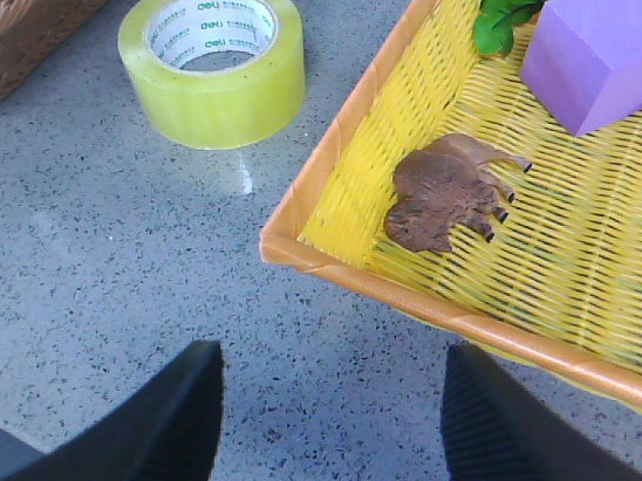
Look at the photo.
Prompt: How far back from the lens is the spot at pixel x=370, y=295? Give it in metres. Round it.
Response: About 0.22 metres.

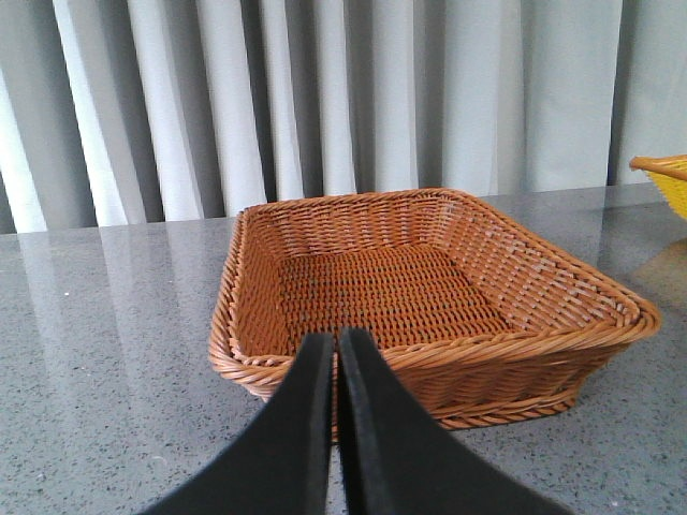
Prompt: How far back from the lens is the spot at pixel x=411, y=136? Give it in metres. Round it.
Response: About 0.74 metres.

